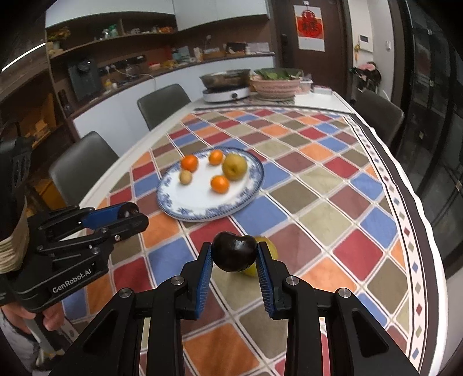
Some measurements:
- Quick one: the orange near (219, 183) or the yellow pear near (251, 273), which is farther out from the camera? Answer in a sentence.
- Of the yellow pear near (251, 273) and the orange near (219, 183), the one with the larger depth is the orange.
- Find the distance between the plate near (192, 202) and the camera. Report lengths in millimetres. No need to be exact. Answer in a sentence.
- The plate near (192, 202) has a depth from the camera of 315 millimetres.
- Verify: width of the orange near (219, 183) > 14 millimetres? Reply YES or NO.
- YES.
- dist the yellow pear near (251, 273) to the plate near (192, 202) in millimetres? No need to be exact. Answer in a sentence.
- The actual distance between the yellow pear near (251, 273) and the plate near (192, 202) is close to 175 millimetres.
